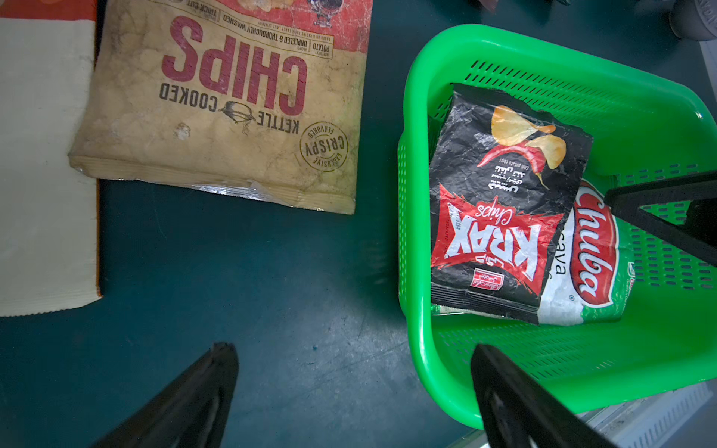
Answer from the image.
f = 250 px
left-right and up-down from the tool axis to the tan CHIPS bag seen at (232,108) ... left 0.10 metres / up 0.07 metres
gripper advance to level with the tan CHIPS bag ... 0.16 metres
